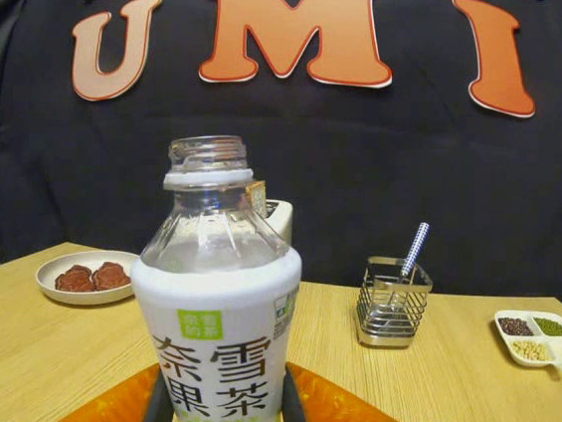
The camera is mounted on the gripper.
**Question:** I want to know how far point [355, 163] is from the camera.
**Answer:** Around 0.514 m.

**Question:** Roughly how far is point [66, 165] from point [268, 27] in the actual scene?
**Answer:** Around 0.547 m.

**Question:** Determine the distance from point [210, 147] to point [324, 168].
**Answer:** Around 0.445 m.

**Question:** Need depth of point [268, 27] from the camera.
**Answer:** Around 0.493 m.

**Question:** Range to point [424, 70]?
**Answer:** Around 0.460 m.

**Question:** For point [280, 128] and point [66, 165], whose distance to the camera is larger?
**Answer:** Point [66, 165].

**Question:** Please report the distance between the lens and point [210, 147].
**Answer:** Around 0.093 m.

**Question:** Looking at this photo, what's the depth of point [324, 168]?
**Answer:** Around 0.524 m.

